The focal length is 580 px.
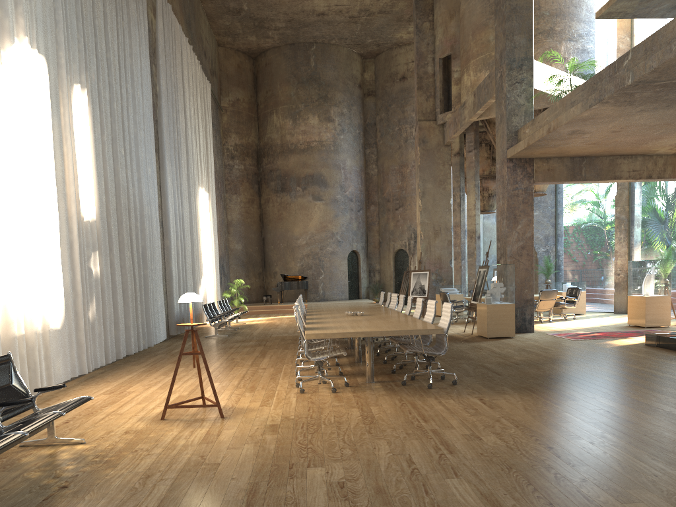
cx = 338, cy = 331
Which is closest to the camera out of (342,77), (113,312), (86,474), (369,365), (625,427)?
(86,474)

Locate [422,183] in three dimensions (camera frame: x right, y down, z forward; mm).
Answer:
(2856, -4986, 19531)

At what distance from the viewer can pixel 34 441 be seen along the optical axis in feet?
16.8

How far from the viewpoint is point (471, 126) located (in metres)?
18.6

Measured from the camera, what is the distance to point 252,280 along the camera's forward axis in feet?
88.3

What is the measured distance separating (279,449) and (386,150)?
24.2m

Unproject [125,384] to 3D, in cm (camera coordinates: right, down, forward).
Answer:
(-297, 73, 810)

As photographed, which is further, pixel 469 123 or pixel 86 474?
pixel 469 123

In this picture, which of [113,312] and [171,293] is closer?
[113,312]

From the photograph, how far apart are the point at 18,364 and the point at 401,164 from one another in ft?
73.0

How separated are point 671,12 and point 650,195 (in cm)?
2409

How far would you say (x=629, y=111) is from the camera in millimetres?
9223

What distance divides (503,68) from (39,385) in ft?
36.6

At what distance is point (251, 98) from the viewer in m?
26.6

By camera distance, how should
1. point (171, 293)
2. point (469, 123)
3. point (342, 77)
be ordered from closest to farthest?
point (171, 293)
point (469, 123)
point (342, 77)

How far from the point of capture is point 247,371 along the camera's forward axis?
891 cm

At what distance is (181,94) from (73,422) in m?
13.1

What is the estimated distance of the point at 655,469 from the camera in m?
3.98

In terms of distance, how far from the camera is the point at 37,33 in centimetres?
757

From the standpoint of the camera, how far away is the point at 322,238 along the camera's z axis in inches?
1022

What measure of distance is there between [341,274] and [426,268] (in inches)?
283

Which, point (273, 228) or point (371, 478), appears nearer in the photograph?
point (371, 478)

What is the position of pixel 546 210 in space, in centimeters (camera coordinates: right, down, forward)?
(696, -405, 1931)
